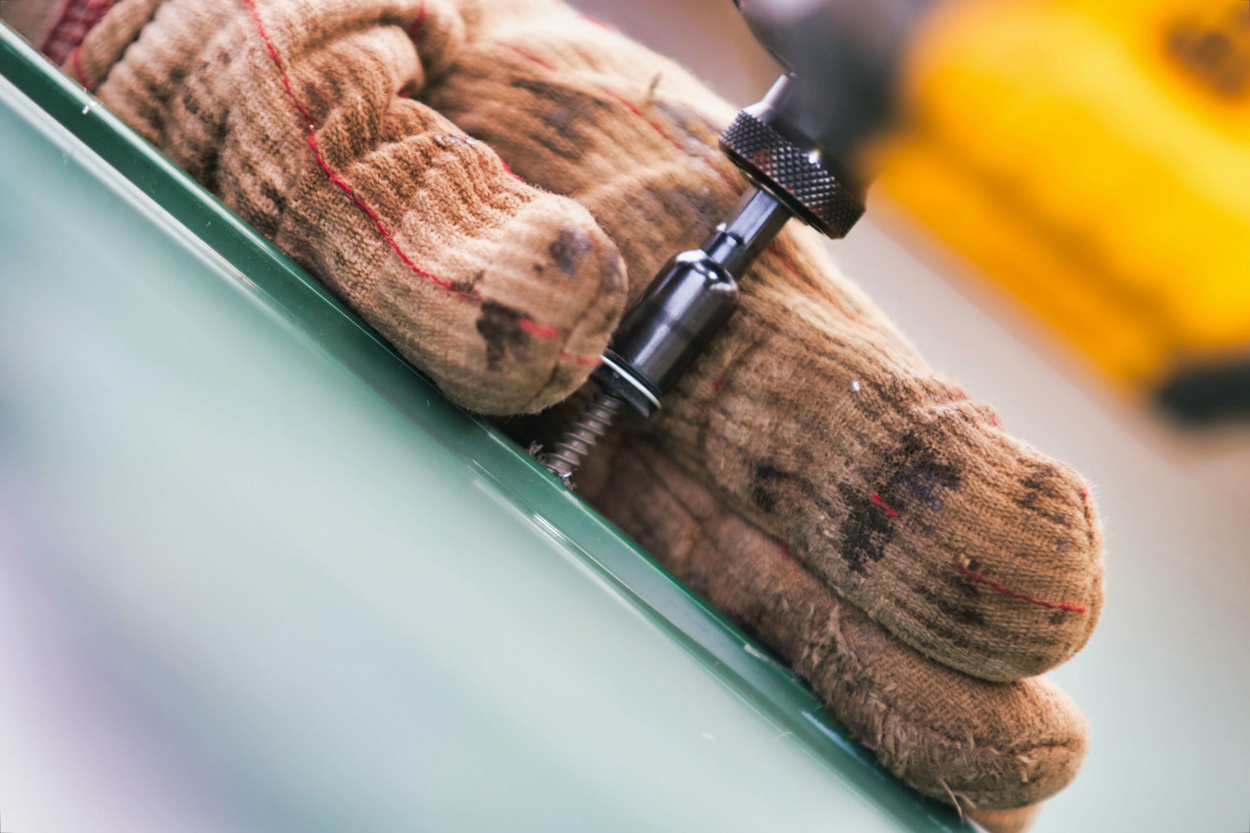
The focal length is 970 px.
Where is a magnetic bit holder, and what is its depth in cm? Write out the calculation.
Position in the image: (711, 271)
Edges: (558, 474), (809, 144)
Size in the image = √((809 − 558)² + (474 − 144)²) = 415 px
True size ≈ 5.0 cm
Distance from the camera = focal length × true size / size in the image = 970 × 5.0 / 415 = 11.7 cm
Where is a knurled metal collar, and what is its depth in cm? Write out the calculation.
Position in the image: (791, 175)
Edges: (729, 126), (854, 224)
Size in the image = √((854 − 729)² + (224 − 126)²) = 159 px
True size ≈ 1.7 cm
Distance from the camera = focal length × true size / size in the image = 970 × 1.7 / 159 = 10.4 cm
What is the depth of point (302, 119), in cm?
11.4
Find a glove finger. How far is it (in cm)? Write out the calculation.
Position in the image: (802, 371)
Edges: (498, 31), (1058, 661)
Size in the image = √((1058 − 498)² + (661 − 31)²) = 843 px
True size ≈ 10.5 cm
Distance from the camera = focal length × true size / size in the image = 970 × 10.5 / 843 = 12.1 cm
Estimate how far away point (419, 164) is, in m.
0.111
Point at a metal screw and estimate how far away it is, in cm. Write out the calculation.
Position in the image: (581, 436)
Edges: (552, 472), (614, 396)
Size in the image = √((614 − 552)² + (472 − 396)²) = 98 px
True size ≈ 1.2 cm
Distance from the camera = focal length × true size / size in the image = 970 × 1.2 / 98 = 11.9 cm
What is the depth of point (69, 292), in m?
0.103
